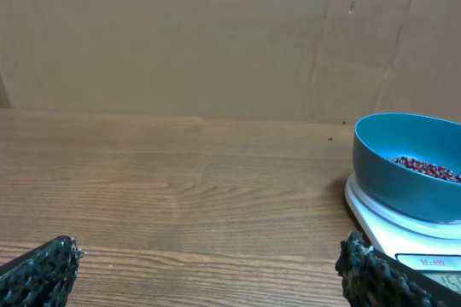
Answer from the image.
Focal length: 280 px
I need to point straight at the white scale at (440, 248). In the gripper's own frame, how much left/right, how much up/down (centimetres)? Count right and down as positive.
23.2, 13.7
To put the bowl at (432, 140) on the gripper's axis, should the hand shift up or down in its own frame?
down
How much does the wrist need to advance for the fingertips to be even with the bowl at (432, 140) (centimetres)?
27.0
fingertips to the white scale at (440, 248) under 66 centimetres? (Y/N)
Y
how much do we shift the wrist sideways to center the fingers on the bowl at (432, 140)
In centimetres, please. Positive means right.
29.5
